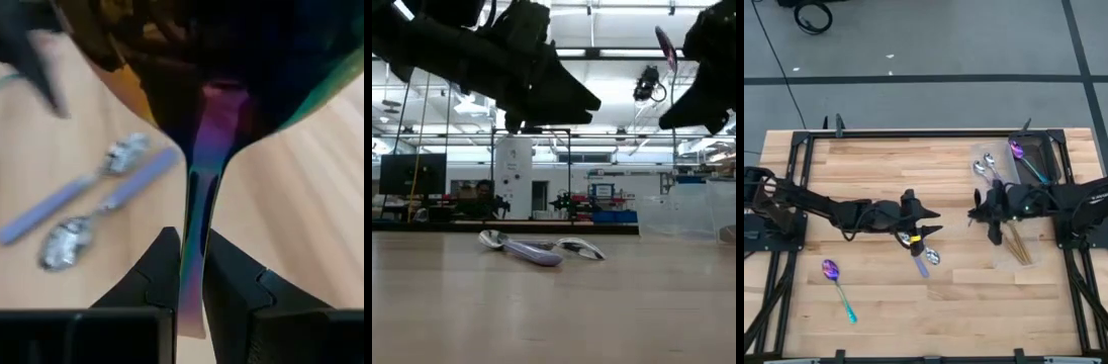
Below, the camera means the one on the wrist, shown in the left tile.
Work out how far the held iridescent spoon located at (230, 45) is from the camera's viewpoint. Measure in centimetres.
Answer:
I'd say 5.9 centimetres.
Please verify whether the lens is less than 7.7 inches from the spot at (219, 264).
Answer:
Yes
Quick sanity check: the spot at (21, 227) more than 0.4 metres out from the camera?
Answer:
No
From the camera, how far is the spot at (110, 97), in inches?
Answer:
I'd estimate 16.0 inches.
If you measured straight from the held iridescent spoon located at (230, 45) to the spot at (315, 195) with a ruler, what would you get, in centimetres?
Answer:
My estimate is 25.7 centimetres.
